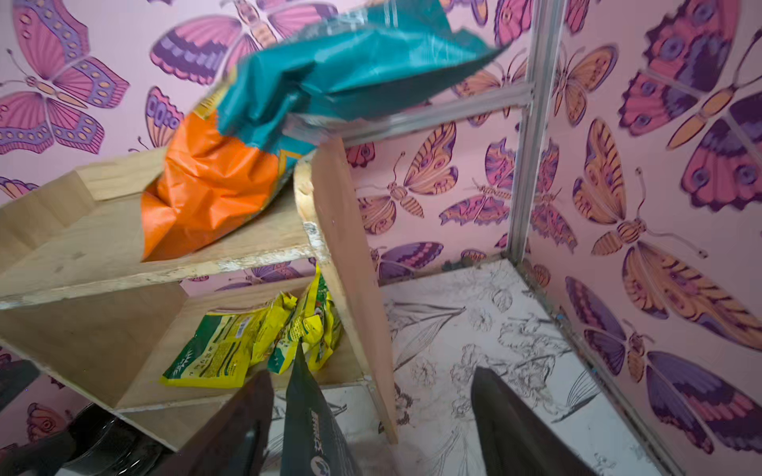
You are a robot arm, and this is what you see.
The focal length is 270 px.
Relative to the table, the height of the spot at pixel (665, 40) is 46.6 cm.
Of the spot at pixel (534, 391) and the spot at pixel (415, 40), the spot at pixel (534, 391) is lower.
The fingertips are 45.4 cm off the table.
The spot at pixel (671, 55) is 45.3 cm above the table.
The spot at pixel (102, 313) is 31.7 cm above the table.
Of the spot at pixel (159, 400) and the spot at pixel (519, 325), the spot at pixel (519, 325) is lower.
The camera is 54.9 cm above the table.
